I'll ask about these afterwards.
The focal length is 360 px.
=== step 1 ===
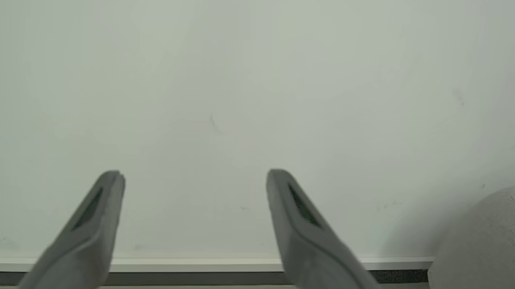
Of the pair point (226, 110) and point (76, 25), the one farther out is point (226, 110).
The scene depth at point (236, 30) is 0.545 m.
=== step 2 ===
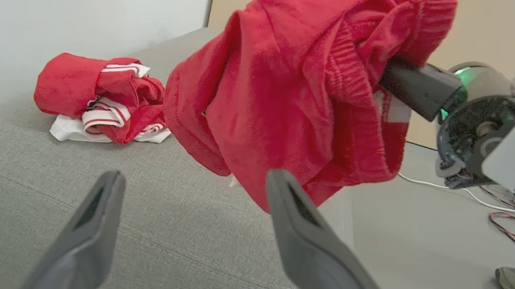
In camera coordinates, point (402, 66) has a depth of 0.228 m.
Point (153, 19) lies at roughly 1.120 m from the camera.
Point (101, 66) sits 0.415 m from the camera.
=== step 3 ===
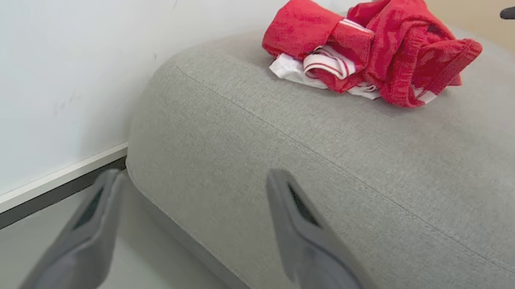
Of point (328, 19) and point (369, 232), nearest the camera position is point (369, 232).
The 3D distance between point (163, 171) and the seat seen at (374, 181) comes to 0.292 m.
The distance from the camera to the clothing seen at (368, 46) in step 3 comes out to 0.460 m.
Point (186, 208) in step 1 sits 0.663 m from the camera.
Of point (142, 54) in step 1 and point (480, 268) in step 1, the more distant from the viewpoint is point (480, 268) in step 1.
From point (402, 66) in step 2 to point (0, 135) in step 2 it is 0.443 m.
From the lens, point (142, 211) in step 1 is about 0.643 m away.
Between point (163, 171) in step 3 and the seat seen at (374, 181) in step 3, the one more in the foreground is the seat seen at (374, 181) in step 3.
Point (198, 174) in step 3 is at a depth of 0.487 m.
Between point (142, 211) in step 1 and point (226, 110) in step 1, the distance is 0.253 m.
